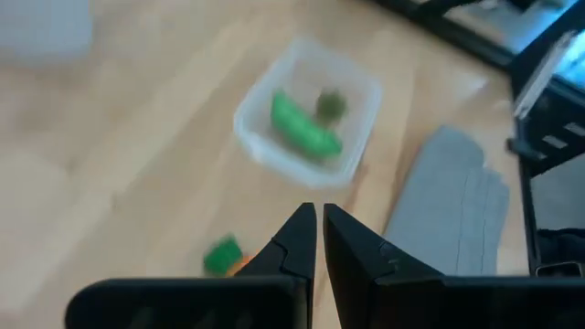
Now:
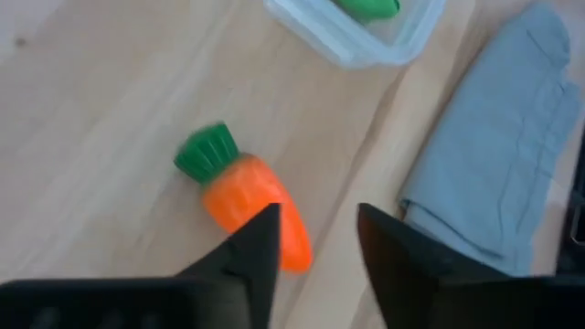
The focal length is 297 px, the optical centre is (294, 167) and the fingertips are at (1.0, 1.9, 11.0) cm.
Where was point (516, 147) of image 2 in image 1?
[460, 225]
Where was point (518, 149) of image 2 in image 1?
[462, 226]
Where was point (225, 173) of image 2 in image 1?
[234, 267]
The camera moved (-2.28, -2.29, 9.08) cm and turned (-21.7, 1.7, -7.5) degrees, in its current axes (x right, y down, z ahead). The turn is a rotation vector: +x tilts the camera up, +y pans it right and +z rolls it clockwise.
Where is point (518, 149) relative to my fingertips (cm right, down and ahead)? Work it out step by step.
Match in image 1: (462, 226)
Lens distortion: small
Without the rotation = (462, 226) rotated by (21.7, -1.7, 7.5) degrees = (446, 133)
Parallax in x = 446 - 518 = -72 px
Pixels from centre = 446 - 294 = 152 px
Depth = (focal length * move right - pixels from centre * move ahead) / parallax = (297 * (-2.28) - 152 * 9.08) / (-72) = (-677.16 - 1380.16) / (-72) = -2057.32 / (-72) = 28.6 cm
Right of the camera: about 21.9 cm
Down from the camera: about -1.8 cm
From the fingertips = (right, down, depth) - fingertips = (21.9, -1.8, 28.6) - (1.0, 1.9, 11.0) = (20.9, -3.7, 17.6) cm
Between the fingers? no
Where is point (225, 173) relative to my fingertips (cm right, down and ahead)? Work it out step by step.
Match in image 1: (234, 267)
Lens distortion: small
Without the rotation = (234, 267) rotated by (21.7, -1.7, 7.5) degrees = (223, 143)
Parallax in y = 143 - 173 = -30 px
Pixels from centre = 143 - 167 = -24 px
Depth = (focal length * move down - pixels from centre * move ahead) / parallax = (297 * (-2.29) - (-24) * 9.08) / (-30) = (-680.13 - (-217.92)) / (-30) = -462.21 / (-30) = 15.4 cm
Right of the camera = (x - centre x) * depth / focal length = (225 - 294) * 15.4 / 297 = -3.6 cm
Down from the camera = (y - centre y) * depth / focal length = (173 - 167) * 15.4 / 297 = 0.3 cm
From the fingertips = (right, down, depth) - fingertips = (-3.6, 0.3, 15.4) - (1.0, 1.9, 11.0) = (-4.6, -1.6, 4.4) cm
Between the fingers? no
